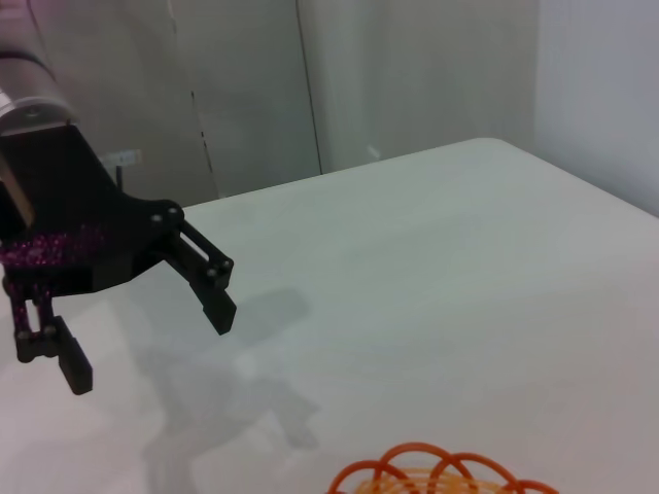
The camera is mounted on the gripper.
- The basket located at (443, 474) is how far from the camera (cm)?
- 28.3 centimetres.
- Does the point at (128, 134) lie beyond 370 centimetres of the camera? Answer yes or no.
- No.
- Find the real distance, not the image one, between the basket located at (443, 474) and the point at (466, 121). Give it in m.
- 0.731 metres.
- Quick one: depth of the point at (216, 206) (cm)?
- 67.4 centimetres.
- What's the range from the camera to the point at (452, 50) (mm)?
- 941 millimetres.
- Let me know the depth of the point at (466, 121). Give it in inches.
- 36.9 inches.
